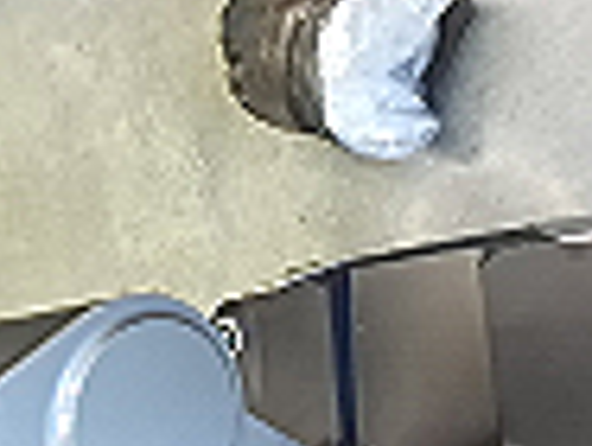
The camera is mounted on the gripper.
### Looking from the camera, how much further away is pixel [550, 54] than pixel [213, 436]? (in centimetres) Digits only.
44.7

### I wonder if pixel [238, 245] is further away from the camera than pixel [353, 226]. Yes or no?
Yes

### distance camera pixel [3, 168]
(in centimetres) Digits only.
183.4

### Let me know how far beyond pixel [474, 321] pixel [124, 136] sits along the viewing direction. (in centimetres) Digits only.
78.4

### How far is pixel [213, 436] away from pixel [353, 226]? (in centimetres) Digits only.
67.3

